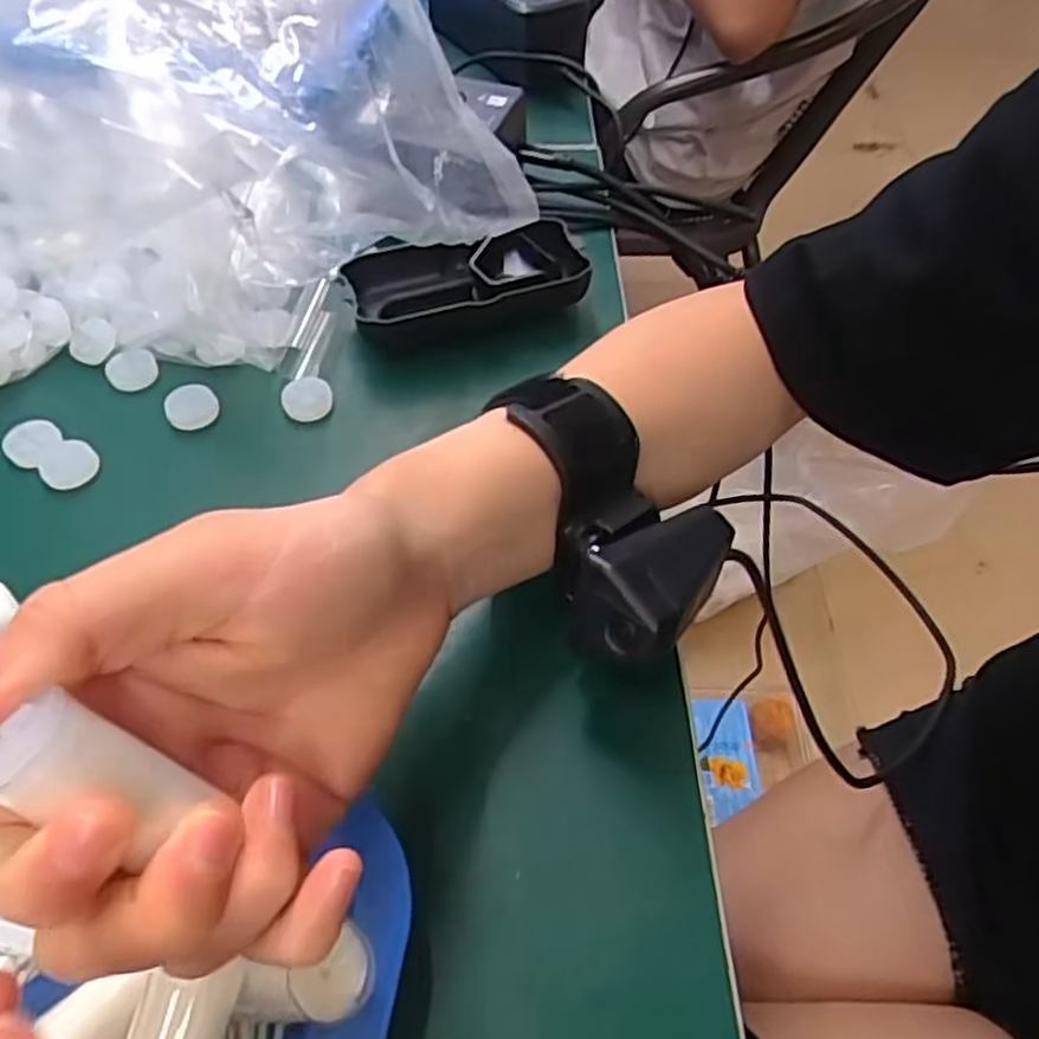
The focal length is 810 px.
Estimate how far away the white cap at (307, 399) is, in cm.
35.0
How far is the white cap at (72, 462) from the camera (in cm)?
32.6
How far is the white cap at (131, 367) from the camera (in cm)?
36.3
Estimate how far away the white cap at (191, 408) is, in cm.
34.3
